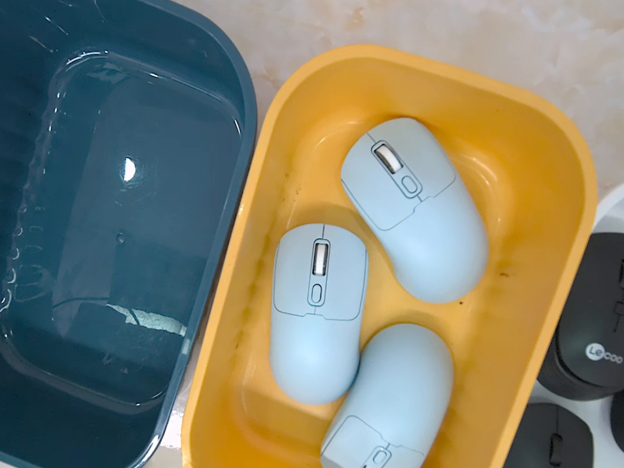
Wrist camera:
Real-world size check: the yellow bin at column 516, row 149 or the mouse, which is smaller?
mouse

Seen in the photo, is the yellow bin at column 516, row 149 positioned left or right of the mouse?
right

